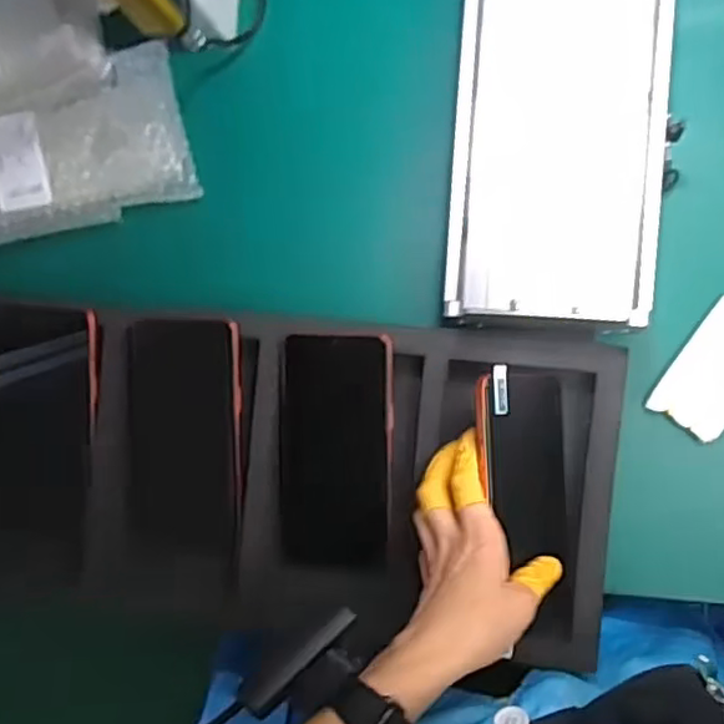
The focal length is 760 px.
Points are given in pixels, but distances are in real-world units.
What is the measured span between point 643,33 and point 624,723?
40.4 centimetres

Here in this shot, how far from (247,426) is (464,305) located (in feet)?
0.572

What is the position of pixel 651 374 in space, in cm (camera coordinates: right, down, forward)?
(21.3, 1.1, 52.9)

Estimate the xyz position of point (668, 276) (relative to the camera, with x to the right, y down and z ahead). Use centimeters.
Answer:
(22.5, -6.0, 53.2)

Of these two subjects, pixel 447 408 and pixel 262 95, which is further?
pixel 262 95

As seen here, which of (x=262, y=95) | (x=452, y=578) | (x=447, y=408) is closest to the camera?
(x=452, y=578)

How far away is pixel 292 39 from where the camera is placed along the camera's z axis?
0.617m

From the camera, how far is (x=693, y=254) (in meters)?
0.528

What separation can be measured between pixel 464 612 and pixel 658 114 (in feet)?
1.082

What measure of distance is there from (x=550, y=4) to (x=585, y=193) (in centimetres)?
12.4

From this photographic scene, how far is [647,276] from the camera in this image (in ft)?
1.555

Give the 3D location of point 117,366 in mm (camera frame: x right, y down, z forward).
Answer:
(-163, 8, 558)

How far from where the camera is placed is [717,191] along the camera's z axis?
0.526 m

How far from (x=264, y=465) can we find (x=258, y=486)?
0.050ft

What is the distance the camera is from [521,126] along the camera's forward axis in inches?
19.50

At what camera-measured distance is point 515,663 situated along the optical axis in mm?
481

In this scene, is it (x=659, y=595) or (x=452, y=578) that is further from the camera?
(x=659, y=595)

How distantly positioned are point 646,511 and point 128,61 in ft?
1.654

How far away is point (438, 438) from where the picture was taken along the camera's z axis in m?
0.514

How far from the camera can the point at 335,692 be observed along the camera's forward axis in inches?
14.72

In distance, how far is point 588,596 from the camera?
477 millimetres

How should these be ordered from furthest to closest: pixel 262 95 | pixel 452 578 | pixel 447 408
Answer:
pixel 262 95 → pixel 447 408 → pixel 452 578

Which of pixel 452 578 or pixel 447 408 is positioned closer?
pixel 452 578
